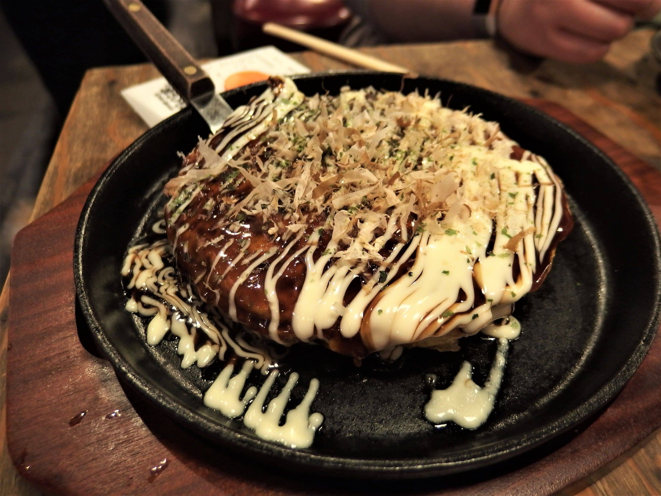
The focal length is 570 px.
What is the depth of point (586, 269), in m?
0.268
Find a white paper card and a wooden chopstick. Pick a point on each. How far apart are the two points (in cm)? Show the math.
White paper card: at (218, 70), depth ≈ 38.1 cm
Wooden chopstick: at (332, 49), depth ≈ 41.0 cm
Offset in the image plane ≈ 8.0 cm
Depth offset = 41.0 - 38.1 = 2.9 cm
Distance = √(offset in the image plane² + depth offset²) = √(8.0² + 2.9²) = 8.5 cm
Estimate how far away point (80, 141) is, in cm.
33.3
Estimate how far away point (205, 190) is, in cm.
24.4
